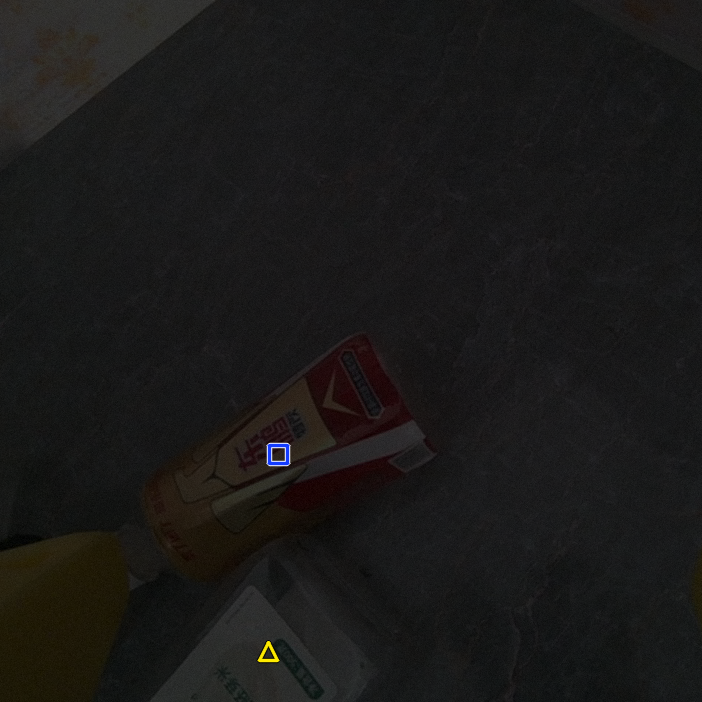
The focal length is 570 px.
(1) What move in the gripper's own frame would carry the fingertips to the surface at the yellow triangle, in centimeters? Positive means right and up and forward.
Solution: (-6.1, -15.2, 9.3)
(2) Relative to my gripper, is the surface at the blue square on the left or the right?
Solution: left
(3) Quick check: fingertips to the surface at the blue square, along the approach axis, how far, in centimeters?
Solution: 14.6
